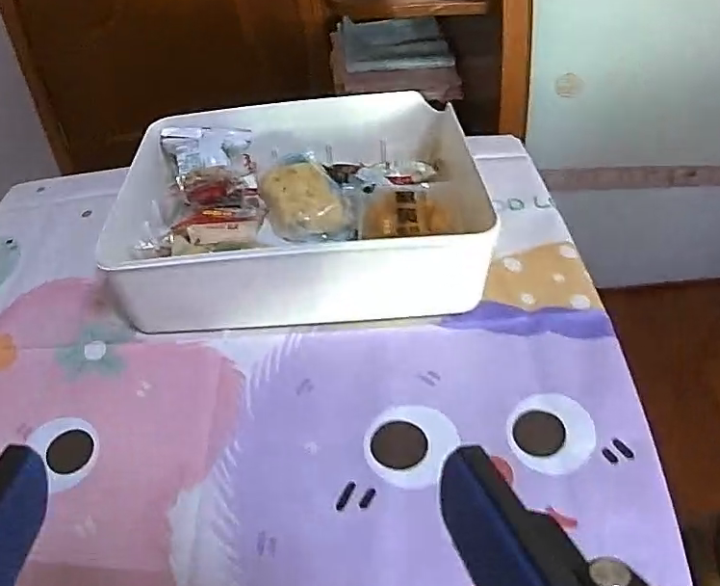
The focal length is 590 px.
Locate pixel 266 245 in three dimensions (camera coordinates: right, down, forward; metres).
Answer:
(-0.080, -0.041, 0.499)

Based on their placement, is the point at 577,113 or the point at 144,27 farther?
the point at 144,27

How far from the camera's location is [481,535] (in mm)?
101

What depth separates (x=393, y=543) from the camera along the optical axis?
34.6cm

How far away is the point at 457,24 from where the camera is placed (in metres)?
1.213

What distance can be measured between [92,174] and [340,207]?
0.375 metres

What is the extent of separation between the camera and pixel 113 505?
364 mm

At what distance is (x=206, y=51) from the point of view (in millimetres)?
1555

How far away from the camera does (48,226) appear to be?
2.002 ft

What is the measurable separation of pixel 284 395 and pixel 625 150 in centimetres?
102.3

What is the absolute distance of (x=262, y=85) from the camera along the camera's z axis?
164.6 centimetres

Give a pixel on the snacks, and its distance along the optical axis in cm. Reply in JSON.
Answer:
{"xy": [303, 197], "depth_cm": 51.1}

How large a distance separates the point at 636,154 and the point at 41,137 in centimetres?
168.9

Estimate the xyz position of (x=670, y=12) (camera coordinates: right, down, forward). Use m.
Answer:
(0.623, -0.521, 0.926)

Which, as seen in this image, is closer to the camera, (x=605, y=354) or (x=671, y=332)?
(x=605, y=354)

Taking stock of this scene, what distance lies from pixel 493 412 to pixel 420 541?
0.366 ft

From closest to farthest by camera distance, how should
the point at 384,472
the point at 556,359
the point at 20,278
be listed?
the point at 384,472
the point at 556,359
the point at 20,278

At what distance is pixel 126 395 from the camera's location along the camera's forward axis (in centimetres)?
43.6
